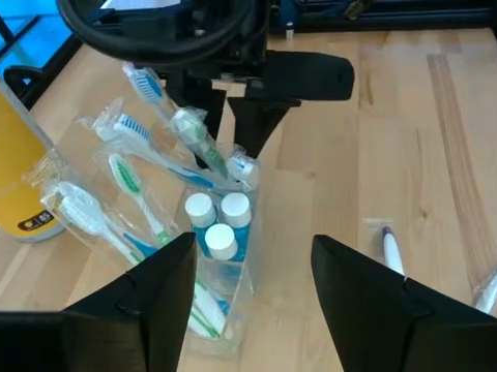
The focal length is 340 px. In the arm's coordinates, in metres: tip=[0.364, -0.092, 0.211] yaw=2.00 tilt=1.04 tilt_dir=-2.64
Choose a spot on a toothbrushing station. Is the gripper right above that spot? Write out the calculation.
Toothbrushing station: at (218, 271)
Going straight down, the gripper lands: below the image
Gap right in the image: about -0.030 m
Gap up in the image: about 0.059 m
Image right, in the arm's axes = (cos(yaw), sin(yaw)) = (cos(2.00), sin(2.00)) = (-0.416, 0.909)
Image up, in the arm's axes = (-sin(yaw), cos(yaw)) = (-0.909, -0.416)
Move = gap right * image right + gap up * image up = -0.030 * (-0.416, 0.909) + 0.059 * (-0.909, -0.416) = (-0.041, -0.052) m
Target = tip + move = (0.364, -0.092) + (-0.041, -0.052) = (0.323, -0.144) m
Length of the move = sqrt((-0.041)^2 + (-0.052)^2) = 0.066 m
Lined up (within 0.02 m)? 0.066 >= 0.02, so no
